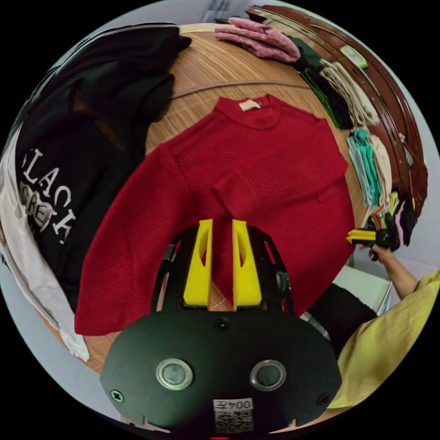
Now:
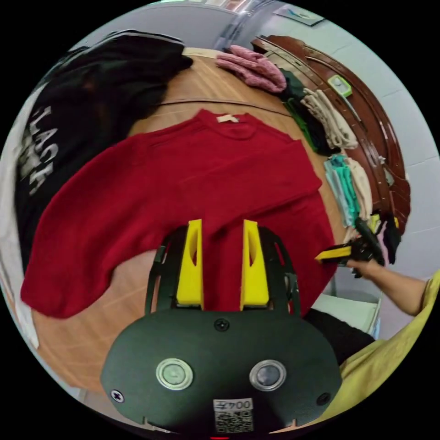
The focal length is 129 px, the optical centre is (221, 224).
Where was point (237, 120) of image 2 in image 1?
[260, 105]
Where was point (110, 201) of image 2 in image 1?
[153, 225]
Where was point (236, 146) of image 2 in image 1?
[264, 138]
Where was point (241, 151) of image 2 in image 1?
[270, 143]
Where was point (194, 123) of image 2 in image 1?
[216, 118]
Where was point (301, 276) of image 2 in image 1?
[325, 259]
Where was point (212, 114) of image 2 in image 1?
[232, 102]
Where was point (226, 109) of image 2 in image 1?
[245, 92]
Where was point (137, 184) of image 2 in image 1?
[175, 201]
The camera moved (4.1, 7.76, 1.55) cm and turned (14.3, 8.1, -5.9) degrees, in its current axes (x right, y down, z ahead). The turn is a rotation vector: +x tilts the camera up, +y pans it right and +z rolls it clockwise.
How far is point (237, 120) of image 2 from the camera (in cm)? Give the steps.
Match in image 1: (260, 105)
Lens distortion: too large to triangulate
Estimated depth ≈ 31.0 cm
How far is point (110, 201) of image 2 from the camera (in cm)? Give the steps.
Match in image 1: (153, 225)
Lens distortion: too large to triangulate
Estimated depth ≈ 17.3 cm
